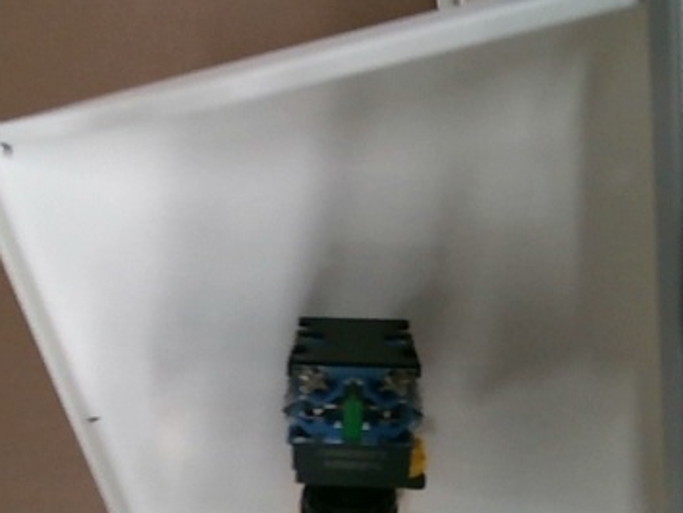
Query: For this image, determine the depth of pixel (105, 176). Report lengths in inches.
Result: 8.1 in from the camera.
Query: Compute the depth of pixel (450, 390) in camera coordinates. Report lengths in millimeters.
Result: Looks like 230 mm.
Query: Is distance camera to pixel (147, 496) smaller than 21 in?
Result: yes
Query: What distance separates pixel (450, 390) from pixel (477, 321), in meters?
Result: Close to 0.026 m.
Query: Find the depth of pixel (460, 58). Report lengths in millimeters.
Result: It's roughly 183 mm from the lens.
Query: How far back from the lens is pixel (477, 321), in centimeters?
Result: The camera is 21.8 cm from pixel (477, 321).
